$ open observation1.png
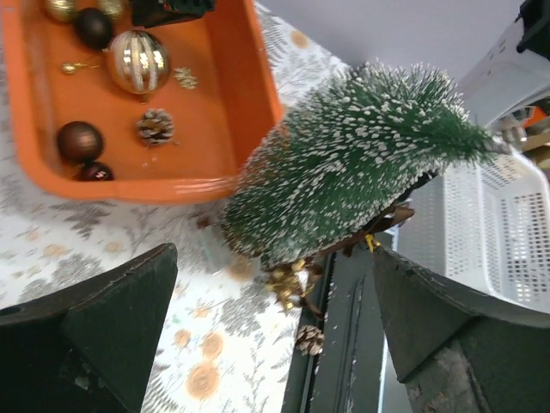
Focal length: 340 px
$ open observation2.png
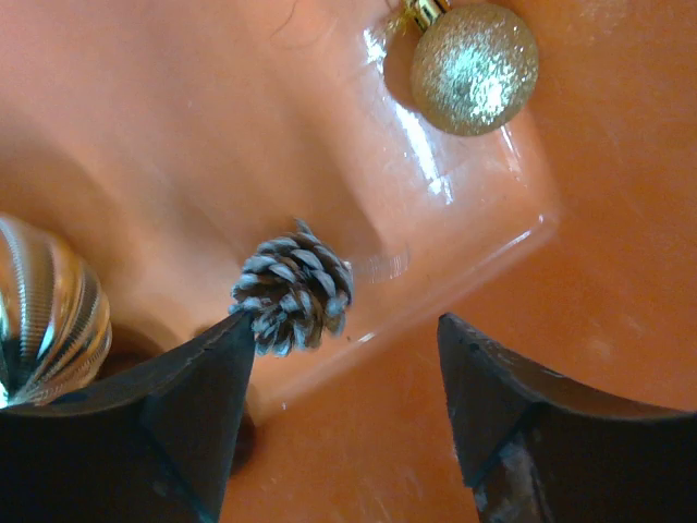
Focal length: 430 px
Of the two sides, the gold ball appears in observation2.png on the right.
